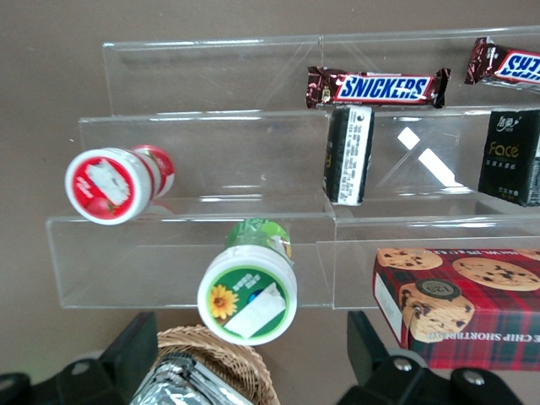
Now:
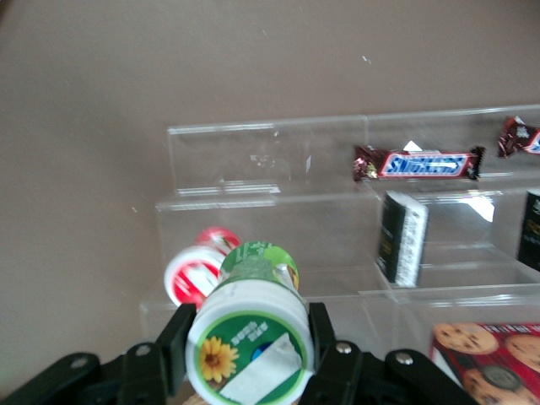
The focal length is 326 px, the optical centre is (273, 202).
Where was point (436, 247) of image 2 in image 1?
[397, 189]
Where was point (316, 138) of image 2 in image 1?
[270, 61]
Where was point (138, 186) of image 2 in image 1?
[72, 111]
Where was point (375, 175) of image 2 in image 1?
[328, 99]
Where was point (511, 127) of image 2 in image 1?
[481, 49]
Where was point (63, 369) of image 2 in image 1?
on the gripper
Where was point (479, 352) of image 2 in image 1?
[420, 268]
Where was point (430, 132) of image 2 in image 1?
[395, 58]
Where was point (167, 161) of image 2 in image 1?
[104, 82]
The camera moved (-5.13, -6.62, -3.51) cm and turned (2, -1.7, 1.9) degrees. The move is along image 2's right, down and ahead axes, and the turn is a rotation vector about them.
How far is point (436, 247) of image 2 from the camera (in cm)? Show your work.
In image 1: (397, 189)
Lens distortion: small
Corrected for the turn = (397, 189) rotated by (-2, 1.7, -1.9) degrees = (408, 196)
Shift in y = 196 - 247 = -51 px
Pixels from centre = 196 - 202 = -6 px
Depth = (focal length * move down - pixels from centre * move ahead) / shift = (326 * (-6.62) - (-6) * (-3.51)) / (-51) = (-2158.12 - 21.06) / (-51) = -2179.18 / (-51) = 42.7 cm
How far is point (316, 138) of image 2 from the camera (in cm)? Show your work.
In image 1: (270, 61)
Lens distortion: small
Corrected for the turn = (270, 61) rotated by (-2, 1.7, -1.9) degrees = (275, 74)
Shift in y = 74 - 138 = -64 px
Pixels from centre = 74 - 202 = -128 px
Depth = (focal length * move down - pixels from centre * move ahead) / shift = (326 * (-6.62) - (-128) * (-3.51)) / (-64) = (-2158.12 - 449.28) / (-64) = -2607.4 / (-64) = 40.7 cm
